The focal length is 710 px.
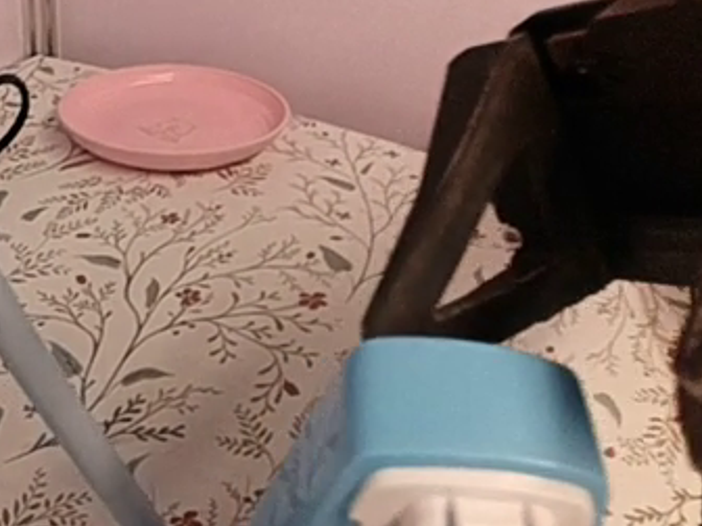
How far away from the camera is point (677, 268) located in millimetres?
161

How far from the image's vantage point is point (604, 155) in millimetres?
167

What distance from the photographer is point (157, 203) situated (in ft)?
1.650

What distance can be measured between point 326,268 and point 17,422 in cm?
22.5

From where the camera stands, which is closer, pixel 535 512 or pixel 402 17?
pixel 535 512

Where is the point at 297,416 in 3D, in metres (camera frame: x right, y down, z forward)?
(-0.026, 0.078, 0.356)

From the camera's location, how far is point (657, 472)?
0.364 meters

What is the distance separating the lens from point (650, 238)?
0.164m

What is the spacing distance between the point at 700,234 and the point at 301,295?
31.0cm

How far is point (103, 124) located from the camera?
58.3 cm

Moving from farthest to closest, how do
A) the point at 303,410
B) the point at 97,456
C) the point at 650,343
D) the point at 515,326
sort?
1. the point at 650,343
2. the point at 303,410
3. the point at 97,456
4. the point at 515,326

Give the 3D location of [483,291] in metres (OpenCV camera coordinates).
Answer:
(0.029, 0.006, 0.155)

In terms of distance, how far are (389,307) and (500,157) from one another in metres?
0.044

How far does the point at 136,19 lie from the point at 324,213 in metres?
0.376

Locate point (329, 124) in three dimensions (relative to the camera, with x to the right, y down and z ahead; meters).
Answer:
(-0.020, -0.141, 0.720)

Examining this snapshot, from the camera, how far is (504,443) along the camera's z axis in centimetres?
9.1

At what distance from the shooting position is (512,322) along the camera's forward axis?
0.155m

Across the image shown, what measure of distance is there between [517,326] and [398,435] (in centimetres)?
7.3

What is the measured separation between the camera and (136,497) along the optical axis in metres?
0.215

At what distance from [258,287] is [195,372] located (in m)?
0.087

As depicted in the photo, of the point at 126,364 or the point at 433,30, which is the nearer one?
the point at 126,364

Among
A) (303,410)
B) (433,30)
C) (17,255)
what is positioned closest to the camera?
(303,410)
